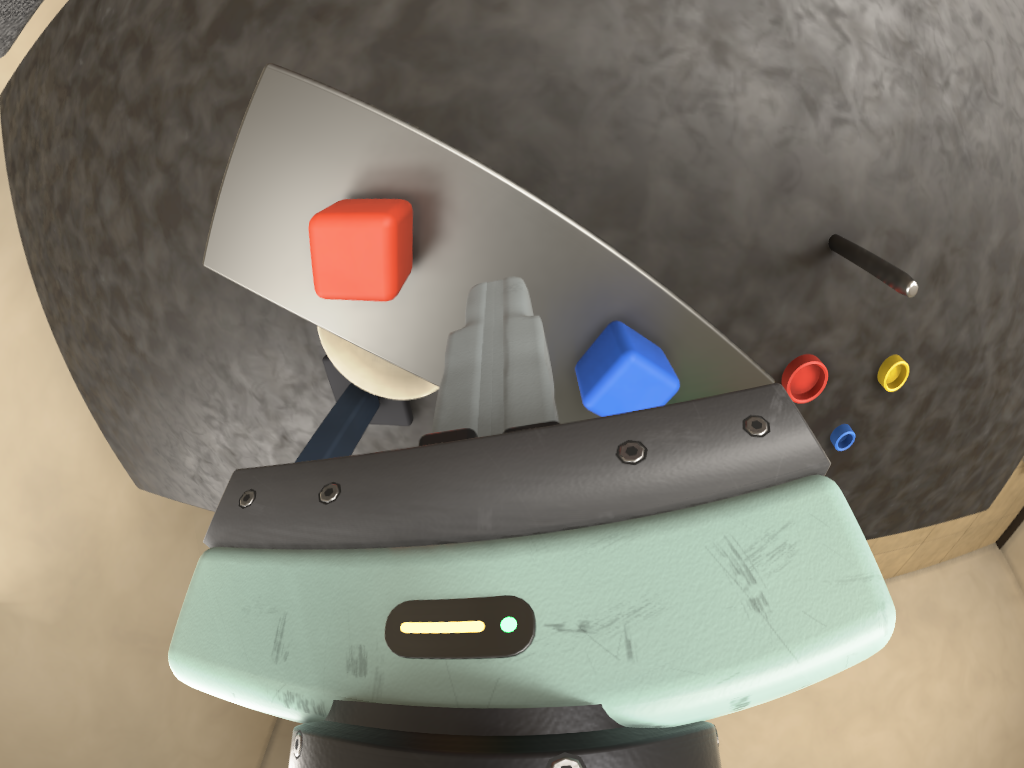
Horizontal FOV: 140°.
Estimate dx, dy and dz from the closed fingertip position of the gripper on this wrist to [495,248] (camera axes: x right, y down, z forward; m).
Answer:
(-0.005, -0.041, 0.058)

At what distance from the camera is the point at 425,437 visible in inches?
3.36

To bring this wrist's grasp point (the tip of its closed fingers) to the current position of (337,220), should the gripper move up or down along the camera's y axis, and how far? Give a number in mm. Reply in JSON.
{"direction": "up", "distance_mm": 40}

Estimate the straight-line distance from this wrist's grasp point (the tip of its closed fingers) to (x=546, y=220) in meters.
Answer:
0.076

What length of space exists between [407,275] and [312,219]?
0.056 meters

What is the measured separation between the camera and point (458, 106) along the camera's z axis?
268 millimetres

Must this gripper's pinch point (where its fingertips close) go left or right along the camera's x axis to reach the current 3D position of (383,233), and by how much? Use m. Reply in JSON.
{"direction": "left", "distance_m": 0.050}

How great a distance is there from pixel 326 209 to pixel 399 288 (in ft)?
0.167

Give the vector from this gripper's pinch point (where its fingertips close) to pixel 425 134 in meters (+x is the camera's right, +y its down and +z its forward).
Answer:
(-0.038, -0.091, 0.024)

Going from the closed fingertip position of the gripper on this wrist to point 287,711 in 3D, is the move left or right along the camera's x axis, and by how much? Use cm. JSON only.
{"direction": "left", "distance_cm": 2.6}

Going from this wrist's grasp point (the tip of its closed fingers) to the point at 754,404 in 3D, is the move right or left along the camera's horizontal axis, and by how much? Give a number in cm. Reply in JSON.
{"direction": "right", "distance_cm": 4.3}

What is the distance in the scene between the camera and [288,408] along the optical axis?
460 millimetres

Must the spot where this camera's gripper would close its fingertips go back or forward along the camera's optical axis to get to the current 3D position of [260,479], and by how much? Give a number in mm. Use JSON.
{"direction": "back", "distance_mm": 78}

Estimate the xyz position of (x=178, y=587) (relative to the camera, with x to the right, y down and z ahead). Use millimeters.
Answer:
(-1371, 837, 1190)

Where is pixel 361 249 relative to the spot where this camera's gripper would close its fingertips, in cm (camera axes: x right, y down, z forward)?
(-6.1, -2.8, 1.5)

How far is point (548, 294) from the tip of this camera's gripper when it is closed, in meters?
0.080

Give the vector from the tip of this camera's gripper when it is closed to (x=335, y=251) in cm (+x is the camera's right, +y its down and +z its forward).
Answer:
(-7.3, -2.8, 1.5)

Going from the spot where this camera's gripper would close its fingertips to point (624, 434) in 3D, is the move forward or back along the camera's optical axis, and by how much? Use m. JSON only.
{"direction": "back", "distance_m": 0.087}

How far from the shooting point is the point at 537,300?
0.740 ft

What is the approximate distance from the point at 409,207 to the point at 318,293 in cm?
5.9
